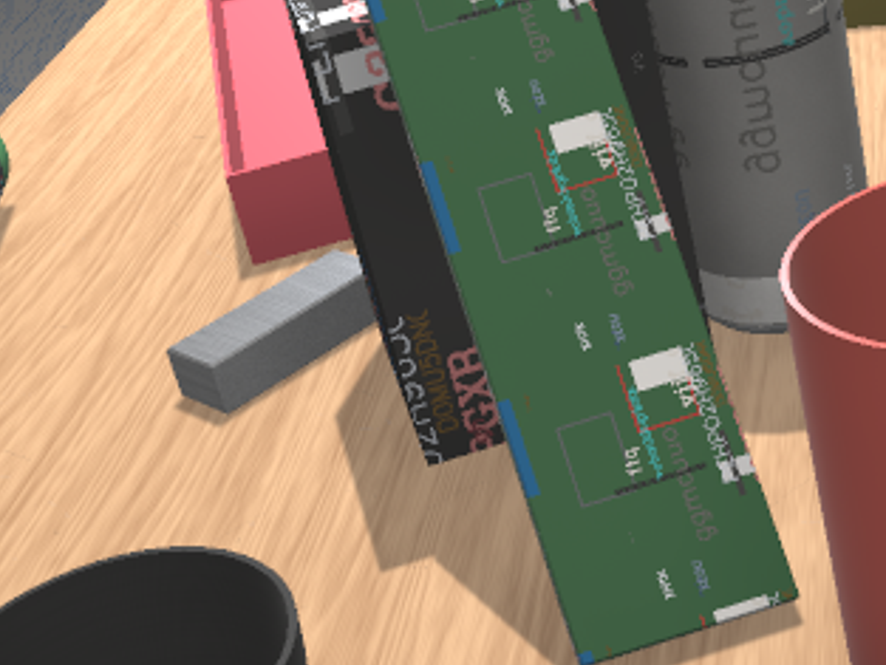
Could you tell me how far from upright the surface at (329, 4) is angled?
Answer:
approx. 90°
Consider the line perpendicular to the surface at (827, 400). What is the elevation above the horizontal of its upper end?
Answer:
approx. 1°
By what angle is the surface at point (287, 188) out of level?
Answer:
approx. 90°
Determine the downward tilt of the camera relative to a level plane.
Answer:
approx. 27°
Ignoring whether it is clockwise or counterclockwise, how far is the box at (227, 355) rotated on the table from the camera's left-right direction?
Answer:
approx. 42°
